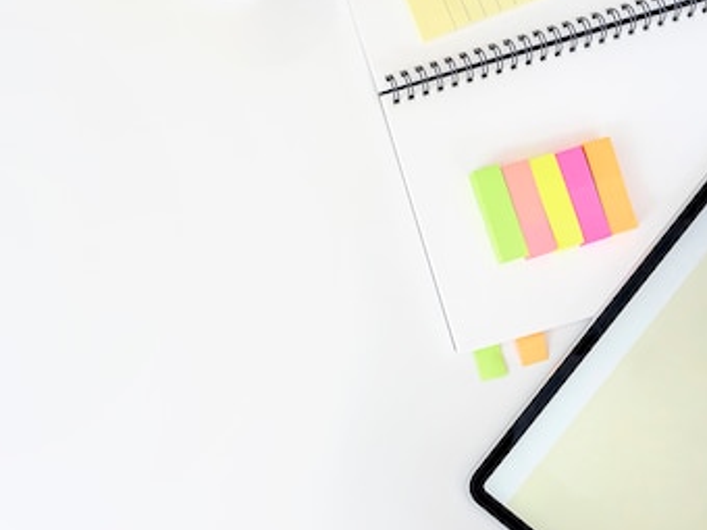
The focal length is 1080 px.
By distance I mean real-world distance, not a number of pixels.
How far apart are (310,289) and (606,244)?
0.69 feet

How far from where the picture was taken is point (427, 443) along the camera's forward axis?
29.9 inches

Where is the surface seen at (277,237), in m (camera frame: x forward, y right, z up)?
(0.76, -0.05, 0.02)

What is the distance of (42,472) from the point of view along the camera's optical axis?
73 centimetres

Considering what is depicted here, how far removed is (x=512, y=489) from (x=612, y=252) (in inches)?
7.1

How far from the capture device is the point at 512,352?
769 millimetres

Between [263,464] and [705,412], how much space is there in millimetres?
314

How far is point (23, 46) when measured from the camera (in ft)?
2.51

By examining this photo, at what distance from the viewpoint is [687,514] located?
77 cm

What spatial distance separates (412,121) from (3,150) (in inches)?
11.4

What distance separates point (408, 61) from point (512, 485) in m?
0.31

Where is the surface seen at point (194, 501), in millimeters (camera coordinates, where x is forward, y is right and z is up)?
(739, -110, -164)

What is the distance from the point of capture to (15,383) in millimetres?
737

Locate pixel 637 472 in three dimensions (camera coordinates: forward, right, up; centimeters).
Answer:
(77, 20, -15)

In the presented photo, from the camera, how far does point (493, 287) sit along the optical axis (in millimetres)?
764

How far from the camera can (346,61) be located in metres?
0.78

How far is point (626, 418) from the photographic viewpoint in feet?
2.51

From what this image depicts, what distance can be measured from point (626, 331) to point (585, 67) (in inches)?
7.5
